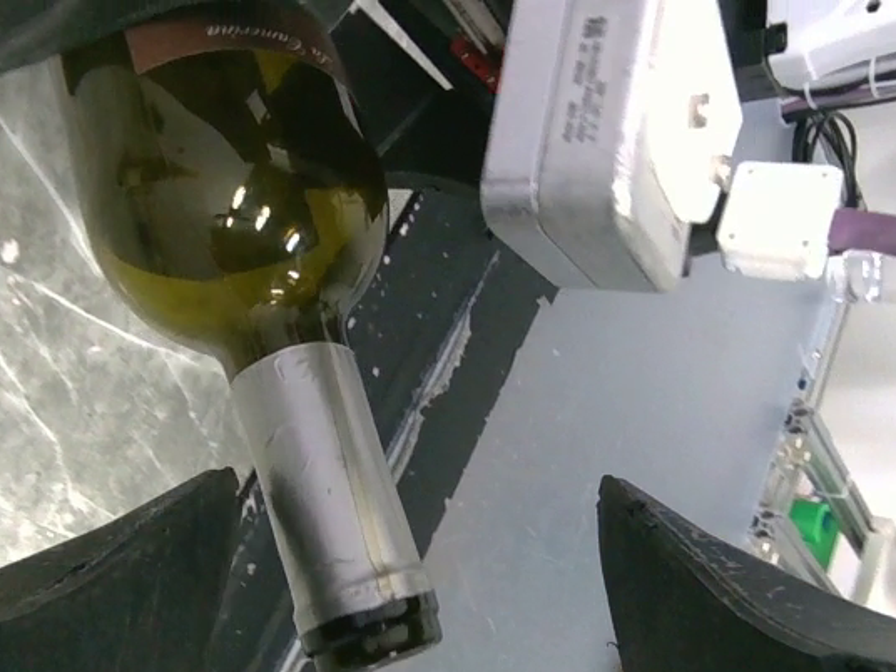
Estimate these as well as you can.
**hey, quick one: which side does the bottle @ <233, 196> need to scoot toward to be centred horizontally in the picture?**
Right

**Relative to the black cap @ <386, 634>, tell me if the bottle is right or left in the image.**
Left

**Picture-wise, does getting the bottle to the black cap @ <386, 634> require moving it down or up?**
Down

